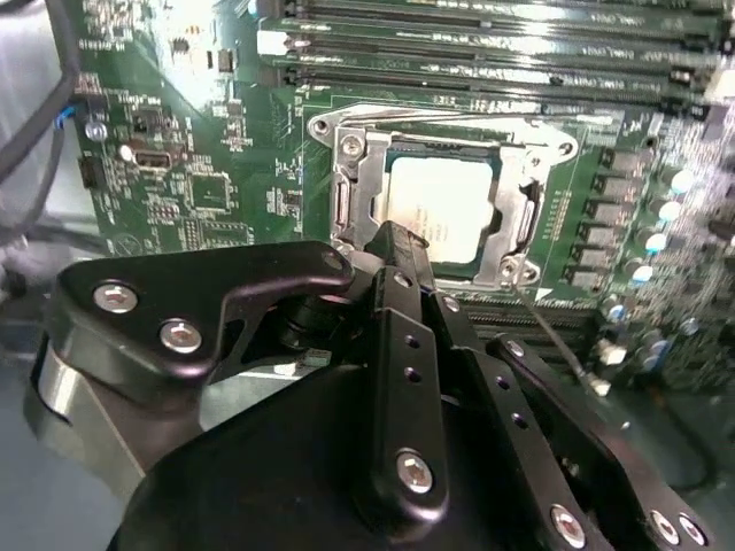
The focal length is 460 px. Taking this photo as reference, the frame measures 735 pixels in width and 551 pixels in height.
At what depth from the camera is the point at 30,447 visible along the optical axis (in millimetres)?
184

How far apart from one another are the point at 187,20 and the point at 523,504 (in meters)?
0.18

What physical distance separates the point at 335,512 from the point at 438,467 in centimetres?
1.6

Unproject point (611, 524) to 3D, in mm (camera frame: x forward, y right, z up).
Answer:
(84, 46, -47)

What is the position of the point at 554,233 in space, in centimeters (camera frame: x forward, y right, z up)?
(19.4, 8.1, 1.7)

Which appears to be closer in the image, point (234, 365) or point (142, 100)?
point (234, 365)

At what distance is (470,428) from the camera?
0.284ft

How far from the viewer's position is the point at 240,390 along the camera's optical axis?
216 mm

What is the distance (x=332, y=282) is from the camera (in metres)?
0.11

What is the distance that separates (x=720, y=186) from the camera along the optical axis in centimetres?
18.2

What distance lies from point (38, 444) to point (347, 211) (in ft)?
0.52

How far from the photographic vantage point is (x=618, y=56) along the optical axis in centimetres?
15.9

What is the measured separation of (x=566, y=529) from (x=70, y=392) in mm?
77

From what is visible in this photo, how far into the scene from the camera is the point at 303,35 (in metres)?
0.15

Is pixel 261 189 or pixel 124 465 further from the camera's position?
pixel 261 189

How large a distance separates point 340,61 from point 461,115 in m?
0.05

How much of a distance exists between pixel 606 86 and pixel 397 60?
0.252 ft

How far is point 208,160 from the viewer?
183 mm

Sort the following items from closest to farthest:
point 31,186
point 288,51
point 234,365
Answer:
point 234,365, point 288,51, point 31,186

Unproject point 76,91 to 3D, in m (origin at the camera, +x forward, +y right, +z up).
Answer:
(0.171, -0.110, 0.069)

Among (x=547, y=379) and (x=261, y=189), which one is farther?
(x=261, y=189)

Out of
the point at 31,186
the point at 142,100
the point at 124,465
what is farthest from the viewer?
the point at 31,186

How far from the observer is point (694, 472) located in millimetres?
193
